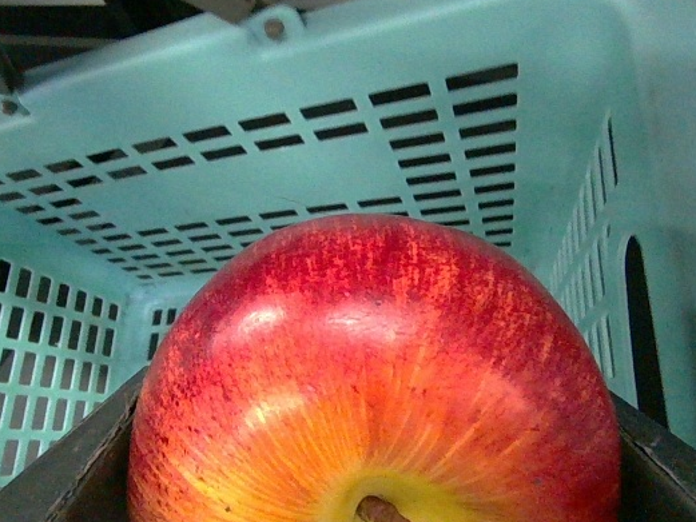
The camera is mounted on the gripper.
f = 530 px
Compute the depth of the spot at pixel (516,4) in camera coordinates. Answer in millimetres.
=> 173 mm
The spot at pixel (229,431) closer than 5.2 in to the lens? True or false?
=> true
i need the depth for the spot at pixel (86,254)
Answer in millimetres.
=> 355 mm
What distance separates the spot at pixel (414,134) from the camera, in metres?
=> 0.231 m
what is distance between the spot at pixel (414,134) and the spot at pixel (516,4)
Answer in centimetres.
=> 6.9 cm
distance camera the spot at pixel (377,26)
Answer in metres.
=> 0.185 m
